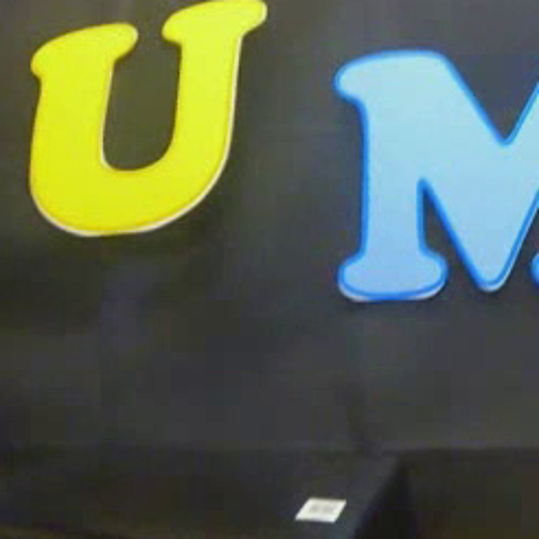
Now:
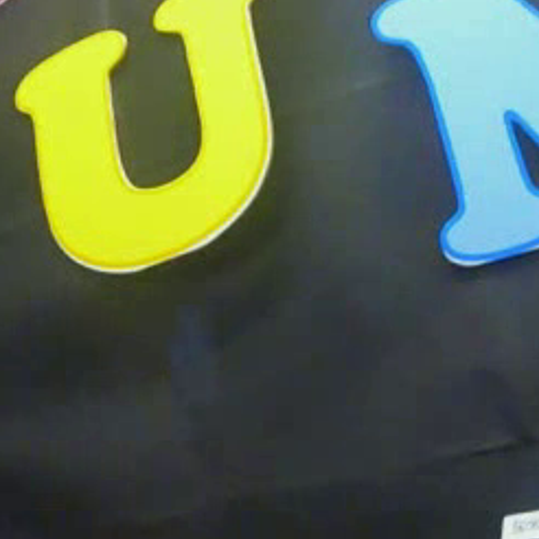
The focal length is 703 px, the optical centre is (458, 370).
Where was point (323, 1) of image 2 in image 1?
[306, 44]
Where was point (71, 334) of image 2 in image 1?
[21, 272]
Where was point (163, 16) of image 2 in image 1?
[171, 25]
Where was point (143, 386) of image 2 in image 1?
[57, 337]
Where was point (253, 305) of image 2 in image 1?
[169, 291]
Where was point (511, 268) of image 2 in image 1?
[390, 309]
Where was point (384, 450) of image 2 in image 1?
[243, 437]
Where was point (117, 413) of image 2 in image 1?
[27, 354]
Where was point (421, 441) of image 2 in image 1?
[276, 436]
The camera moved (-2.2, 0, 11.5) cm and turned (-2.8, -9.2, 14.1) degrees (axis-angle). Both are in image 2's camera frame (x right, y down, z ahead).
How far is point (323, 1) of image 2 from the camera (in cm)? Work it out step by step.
In image 1: (306, 44)
Lens distortion: too large to triangulate
Depth by eye: about 58.2 cm
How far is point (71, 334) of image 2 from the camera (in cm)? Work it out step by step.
In image 1: (21, 272)
Lens distortion: too large to triangulate
Depth by eye: about 68.4 cm
